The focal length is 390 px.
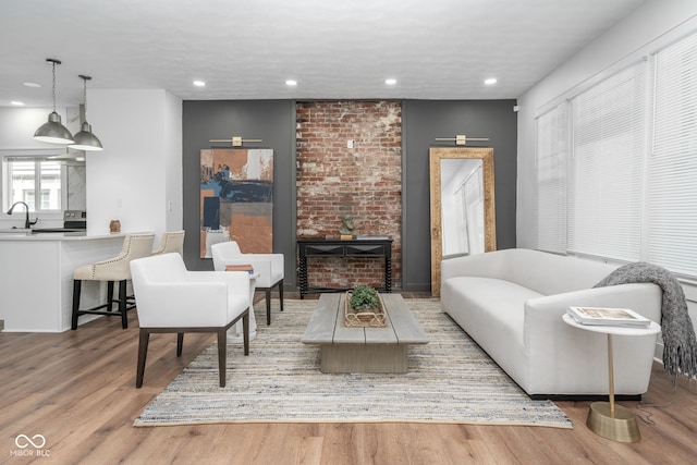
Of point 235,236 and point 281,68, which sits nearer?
point 281,68

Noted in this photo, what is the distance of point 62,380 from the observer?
2.61 metres

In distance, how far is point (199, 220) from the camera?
5609 mm

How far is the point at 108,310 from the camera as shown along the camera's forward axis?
433cm

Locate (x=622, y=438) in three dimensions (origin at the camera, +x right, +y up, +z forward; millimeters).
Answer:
(1318, -990, 1892)

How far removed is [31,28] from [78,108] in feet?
8.93

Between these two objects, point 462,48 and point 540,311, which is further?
point 462,48

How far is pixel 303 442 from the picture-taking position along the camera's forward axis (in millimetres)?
1874

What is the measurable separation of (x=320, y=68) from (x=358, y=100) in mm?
1299

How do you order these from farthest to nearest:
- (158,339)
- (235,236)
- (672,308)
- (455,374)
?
(235,236)
(158,339)
(455,374)
(672,308)

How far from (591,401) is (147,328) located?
8.89ft

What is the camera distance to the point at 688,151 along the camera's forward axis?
2676 mm

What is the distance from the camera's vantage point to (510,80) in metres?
4.81

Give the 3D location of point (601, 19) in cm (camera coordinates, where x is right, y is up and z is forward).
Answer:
(214, 180, 332)

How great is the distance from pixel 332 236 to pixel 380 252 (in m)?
0.81

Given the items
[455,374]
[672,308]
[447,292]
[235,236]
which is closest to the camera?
[672,308]

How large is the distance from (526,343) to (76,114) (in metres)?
6.76

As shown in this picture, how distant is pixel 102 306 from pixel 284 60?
10.4ft

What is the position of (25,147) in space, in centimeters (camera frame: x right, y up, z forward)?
(-500, 131, 609)

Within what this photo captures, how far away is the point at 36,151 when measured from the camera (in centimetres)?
612

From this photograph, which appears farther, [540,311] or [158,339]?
[158,339]

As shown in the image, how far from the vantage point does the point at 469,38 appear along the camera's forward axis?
12.1ft

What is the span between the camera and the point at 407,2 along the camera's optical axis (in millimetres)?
3072
